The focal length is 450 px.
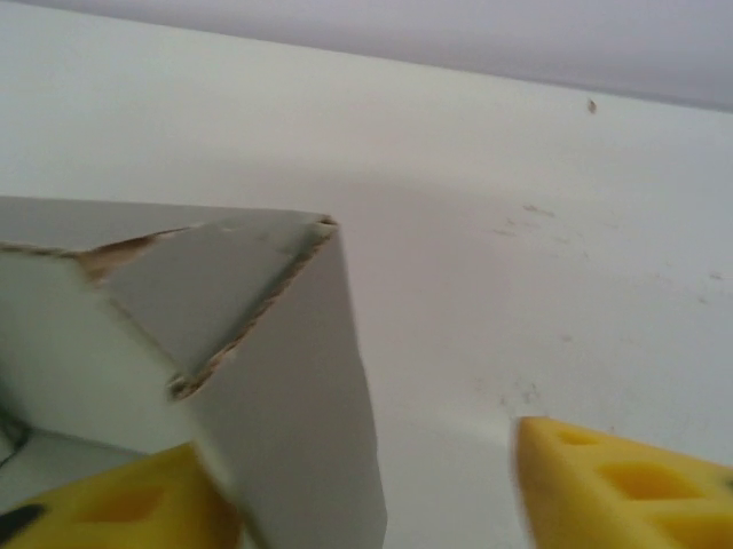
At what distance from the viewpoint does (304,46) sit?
0.44 metres

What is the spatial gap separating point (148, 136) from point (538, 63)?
348 mm

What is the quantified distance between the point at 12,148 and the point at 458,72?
398mm

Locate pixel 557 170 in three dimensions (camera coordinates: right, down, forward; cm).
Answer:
(14.2, -7.8, 33.6)

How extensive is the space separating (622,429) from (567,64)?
30.4 cm

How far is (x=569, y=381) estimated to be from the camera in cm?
25.9

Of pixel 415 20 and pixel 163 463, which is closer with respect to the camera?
pixel 163 463

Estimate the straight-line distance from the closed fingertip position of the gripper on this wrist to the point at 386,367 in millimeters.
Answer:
180

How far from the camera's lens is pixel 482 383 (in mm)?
262

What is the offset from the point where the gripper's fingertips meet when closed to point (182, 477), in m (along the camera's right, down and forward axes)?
(-0.031, -0.003, -0.022)

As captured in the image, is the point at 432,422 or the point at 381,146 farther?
the point at 381,146

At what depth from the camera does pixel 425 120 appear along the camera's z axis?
37.3 centimetres

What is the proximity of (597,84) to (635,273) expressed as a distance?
0.20 meters

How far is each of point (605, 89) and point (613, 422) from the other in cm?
29.2

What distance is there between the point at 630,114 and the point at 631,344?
7.82 inches

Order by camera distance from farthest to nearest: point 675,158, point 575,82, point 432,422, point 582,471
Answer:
point 575,82, point 675,158, point 432,422, point 582,471

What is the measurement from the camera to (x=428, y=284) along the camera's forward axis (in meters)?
0.30

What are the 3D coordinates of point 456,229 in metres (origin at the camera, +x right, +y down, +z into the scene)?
(0.062, -0.032, 0.318)

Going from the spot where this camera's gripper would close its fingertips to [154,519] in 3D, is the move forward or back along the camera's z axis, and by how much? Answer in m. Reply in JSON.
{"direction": "back", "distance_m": 0.032}

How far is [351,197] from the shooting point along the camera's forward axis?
33.9cm

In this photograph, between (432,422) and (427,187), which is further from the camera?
(427,187)

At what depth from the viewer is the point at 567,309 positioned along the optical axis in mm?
281

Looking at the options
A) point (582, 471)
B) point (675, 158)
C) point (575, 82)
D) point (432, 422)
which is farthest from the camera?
point (575, 82)

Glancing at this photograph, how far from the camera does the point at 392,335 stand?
28.2 cm

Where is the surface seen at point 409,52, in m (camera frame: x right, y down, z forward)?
(0.038, -0.210, 0.420)

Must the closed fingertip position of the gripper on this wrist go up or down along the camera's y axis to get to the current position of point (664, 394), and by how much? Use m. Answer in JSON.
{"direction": "down", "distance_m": 0.032}

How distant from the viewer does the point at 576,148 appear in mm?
346
